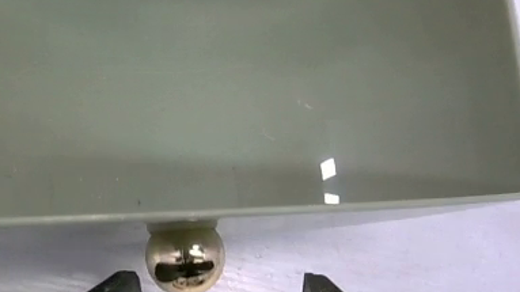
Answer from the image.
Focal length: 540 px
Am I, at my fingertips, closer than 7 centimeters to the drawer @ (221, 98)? No
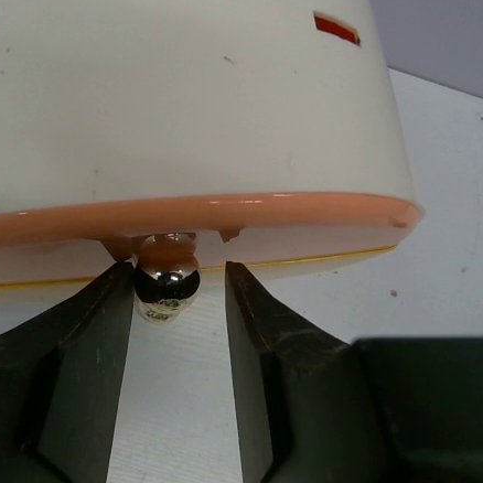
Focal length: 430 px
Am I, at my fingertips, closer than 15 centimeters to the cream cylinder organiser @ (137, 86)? Yes
